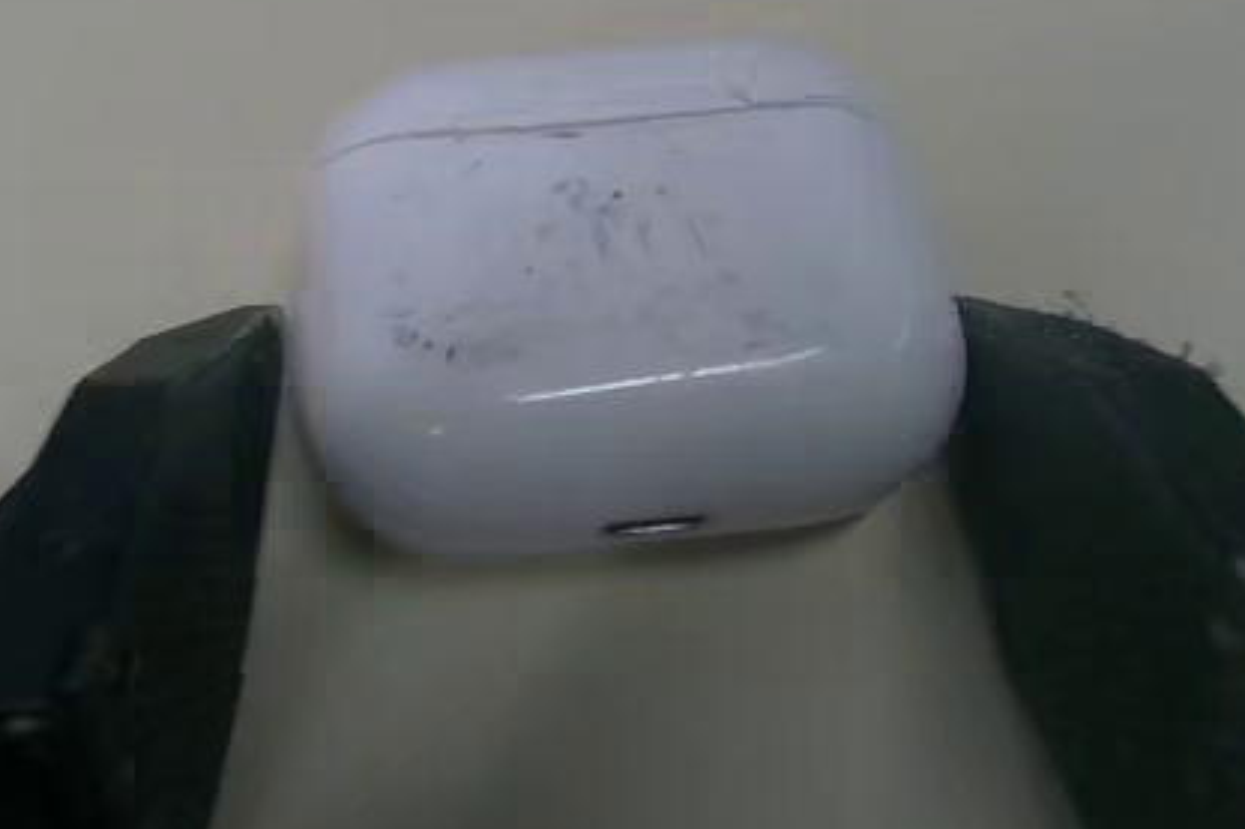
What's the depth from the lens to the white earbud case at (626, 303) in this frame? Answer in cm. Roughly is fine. 8
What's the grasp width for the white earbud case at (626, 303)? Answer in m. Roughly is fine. 0.05
